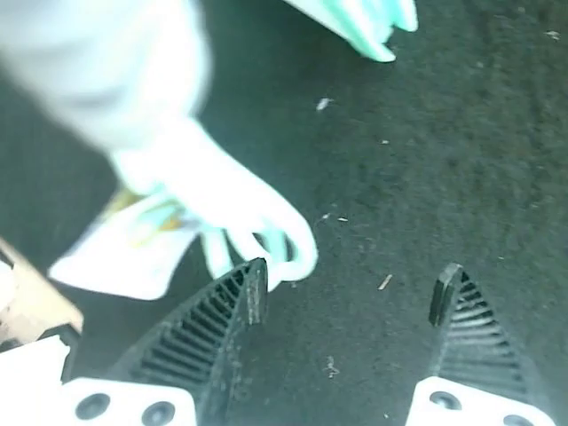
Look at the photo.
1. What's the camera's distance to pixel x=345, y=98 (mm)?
It's about 201 millimetres away.
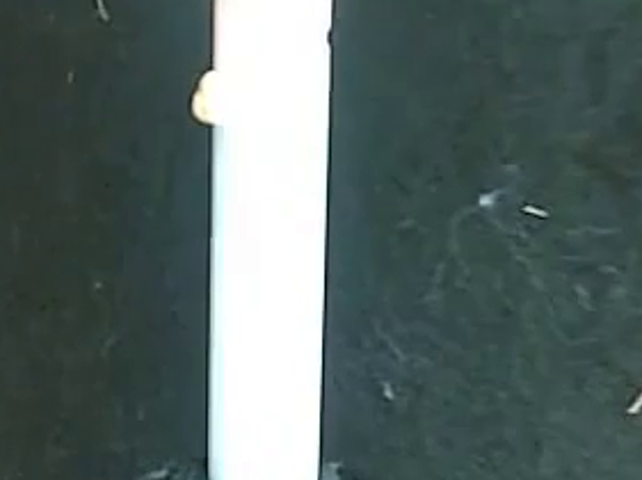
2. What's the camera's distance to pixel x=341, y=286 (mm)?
It's about 175 millimetres away.
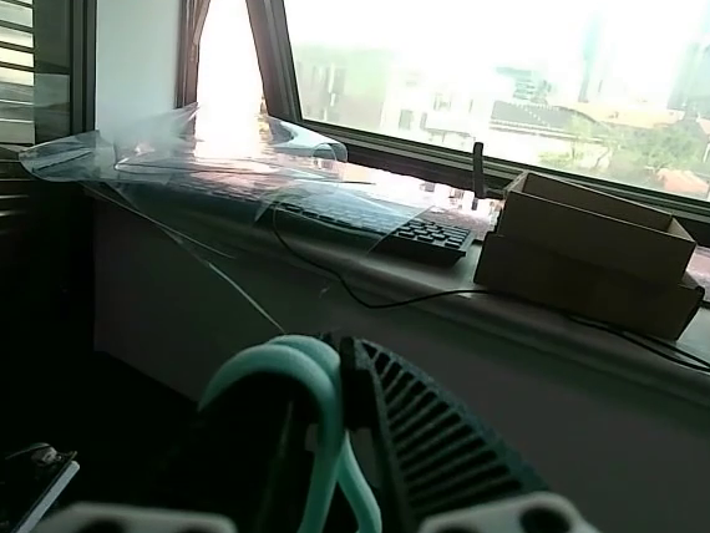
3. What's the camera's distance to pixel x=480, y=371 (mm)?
It's about 498 millimetres away.
